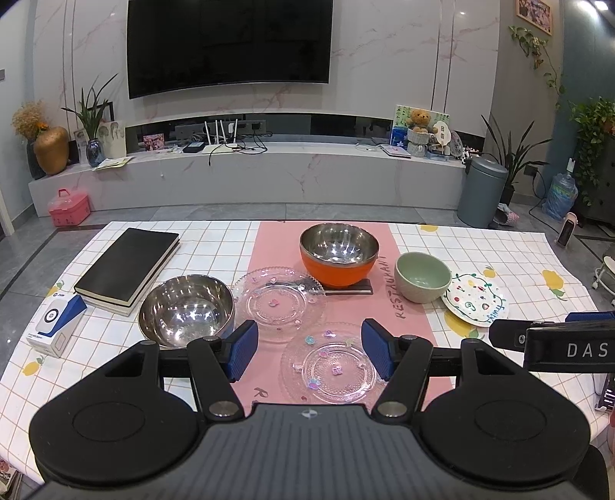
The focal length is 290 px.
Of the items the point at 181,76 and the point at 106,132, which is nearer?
the point at 181,76

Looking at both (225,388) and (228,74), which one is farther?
(228,74)

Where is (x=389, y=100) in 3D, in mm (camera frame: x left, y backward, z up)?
(-486, -1499, 940)

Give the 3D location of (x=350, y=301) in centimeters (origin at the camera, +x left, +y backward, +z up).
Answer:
(-6.5, -43.8, -6.9)

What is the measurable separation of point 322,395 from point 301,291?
18.2 centimetres

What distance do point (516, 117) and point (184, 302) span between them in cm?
230.1

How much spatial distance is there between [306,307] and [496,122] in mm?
1975

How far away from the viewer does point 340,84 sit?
1438mm

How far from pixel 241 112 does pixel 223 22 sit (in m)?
0.58

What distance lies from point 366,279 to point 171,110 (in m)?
1.63

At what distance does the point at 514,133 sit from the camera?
5.153ft

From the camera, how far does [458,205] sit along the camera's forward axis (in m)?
1.62

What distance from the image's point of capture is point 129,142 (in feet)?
5.00

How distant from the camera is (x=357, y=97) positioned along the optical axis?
148.7cm

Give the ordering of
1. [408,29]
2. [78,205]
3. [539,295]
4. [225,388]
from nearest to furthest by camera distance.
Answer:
[225,388] < [539,295] < [408,29] < [78,205]

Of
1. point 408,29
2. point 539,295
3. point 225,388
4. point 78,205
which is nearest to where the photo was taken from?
point 225,388

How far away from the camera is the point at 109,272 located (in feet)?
1.37

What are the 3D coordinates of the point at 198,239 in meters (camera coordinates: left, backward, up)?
(0.226, -0.563, 0.036)

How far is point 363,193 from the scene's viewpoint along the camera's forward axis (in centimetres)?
159.3

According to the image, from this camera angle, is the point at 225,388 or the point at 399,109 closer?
the point at 225,388

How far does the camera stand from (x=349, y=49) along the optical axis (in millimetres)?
1305

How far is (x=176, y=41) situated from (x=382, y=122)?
1.33m

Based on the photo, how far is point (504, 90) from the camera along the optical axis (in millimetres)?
1390
